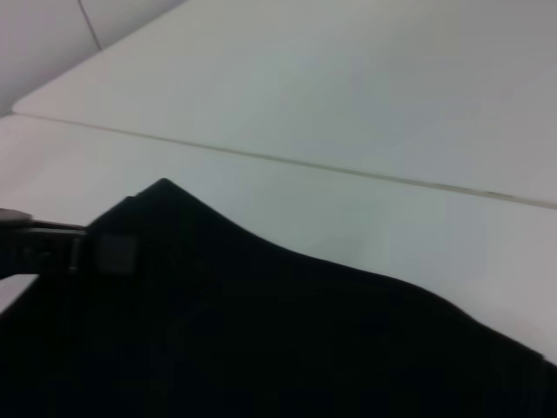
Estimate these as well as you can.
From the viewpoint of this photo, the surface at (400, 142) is 15.4 inches away.
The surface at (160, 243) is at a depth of 13.2 inches.
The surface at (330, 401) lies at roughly 9.5 inches from the camera.
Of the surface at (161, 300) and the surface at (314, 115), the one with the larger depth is the surface at (314, 115).
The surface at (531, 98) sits 15.7 inches from the camera.
